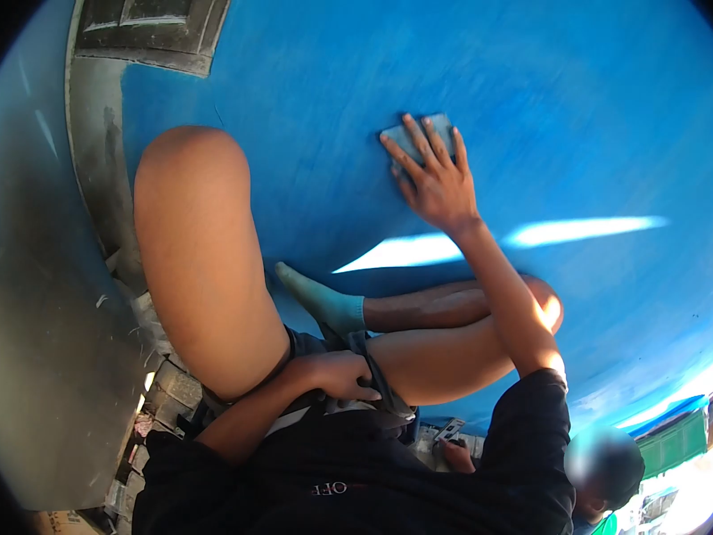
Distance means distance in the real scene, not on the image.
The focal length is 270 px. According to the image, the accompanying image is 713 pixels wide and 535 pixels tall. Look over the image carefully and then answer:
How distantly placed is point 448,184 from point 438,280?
21.6cm

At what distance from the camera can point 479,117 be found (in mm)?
297

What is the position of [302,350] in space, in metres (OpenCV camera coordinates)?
(-0.088, 0.131, 0.418)

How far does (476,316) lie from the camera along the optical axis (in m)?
0.400

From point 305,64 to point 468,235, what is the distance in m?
0.338

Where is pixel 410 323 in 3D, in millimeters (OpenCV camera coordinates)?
(98, 102, 487)

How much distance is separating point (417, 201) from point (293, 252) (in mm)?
301

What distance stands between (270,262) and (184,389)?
2.053 ft

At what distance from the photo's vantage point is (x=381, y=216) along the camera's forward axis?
0.451 meters

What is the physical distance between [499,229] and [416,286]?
20.1 cm

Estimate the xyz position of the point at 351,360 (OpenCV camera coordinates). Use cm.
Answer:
(-0.7, 13.2, 37.1)

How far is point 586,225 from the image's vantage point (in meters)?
0.329

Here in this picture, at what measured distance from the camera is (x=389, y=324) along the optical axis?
1.672ft

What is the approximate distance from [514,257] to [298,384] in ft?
1.281

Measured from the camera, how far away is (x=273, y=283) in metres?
0.631

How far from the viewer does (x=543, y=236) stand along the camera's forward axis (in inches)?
14.49

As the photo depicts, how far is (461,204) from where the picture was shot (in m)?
0.349

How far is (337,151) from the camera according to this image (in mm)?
394
